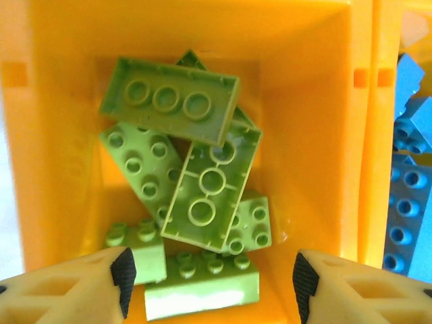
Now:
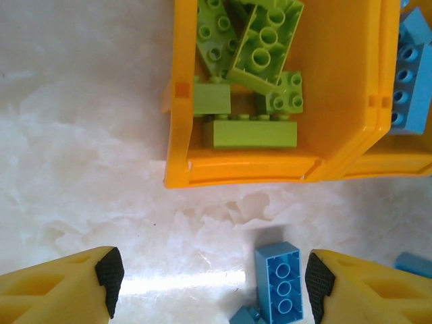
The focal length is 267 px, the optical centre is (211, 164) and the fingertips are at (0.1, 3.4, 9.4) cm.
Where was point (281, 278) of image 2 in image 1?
out of view
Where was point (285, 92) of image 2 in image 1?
[246, 227]
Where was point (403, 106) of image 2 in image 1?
[406, 248]
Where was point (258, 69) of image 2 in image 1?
[199, 226]
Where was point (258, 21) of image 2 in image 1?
[199, 160]
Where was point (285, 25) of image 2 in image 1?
[237, 161]
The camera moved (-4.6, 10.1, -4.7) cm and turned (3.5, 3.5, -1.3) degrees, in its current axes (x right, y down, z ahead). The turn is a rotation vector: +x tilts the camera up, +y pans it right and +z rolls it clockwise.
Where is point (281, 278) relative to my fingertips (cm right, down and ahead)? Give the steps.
Match in image 1: out of view, so can't triangulate
Estimated depth ≈ 22.0 cm
Right of the camera = (x - centre x) · depth / focal length = (281 - 211) · 22.0 / 267 = 5.8 cm
Down from the camera = (y - centre y) · depth / focal length = (278 - 164) · 22.0 / 267 = 9.4 cm
From the fingertips = (right, down, depth) - fingertips = (5.8, 9.4, 22.0) - (0.1, 3.4, 9.4) = (5.7, 6.0, 12.6) cm
Between the fingers? no
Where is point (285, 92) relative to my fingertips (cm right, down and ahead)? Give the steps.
Match in image 1: (246, 227)
Lens distortion: small
Without the rotation = (246, 227) rotated by (-3.5, -3.5, 1.3) degrees = (228, 245)
Shift in y = 245 - 92 = 153 px
Pixels from centre = 245 - 164 = 81 px
Depth = (focal length · move down - pixels from centre · move ahead) / shift = (267 · 10.1 - 81 · (-4.7)) / 153 = (2696.7 - (-380.7)) / 153 = 3077.4 / 153 = 20.1 cm
Right of the camera = (x - centre x) · depth / focal length = (285 - 211) · 20.1 / 267 = 5.6 cm
Down from the camera = (y - centre y) · depth / focal length = (92 - 164) · 20.1 / 267 = -5.4 cm
From the fingertips = (right, down, depth) - fingertips = (5.6, -5.4, 20.1) - (0.1, 3.4, 9.4) = (5.5, -8.8, 10.7) cm
Between the fingers? no
